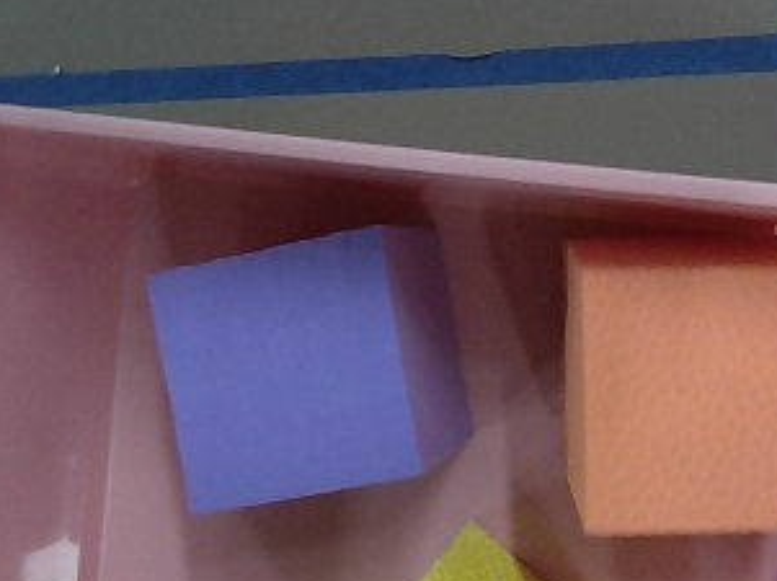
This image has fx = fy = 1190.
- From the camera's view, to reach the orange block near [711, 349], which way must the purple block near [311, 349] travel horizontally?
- Right.
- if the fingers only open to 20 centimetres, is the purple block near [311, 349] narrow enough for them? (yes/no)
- Yes.
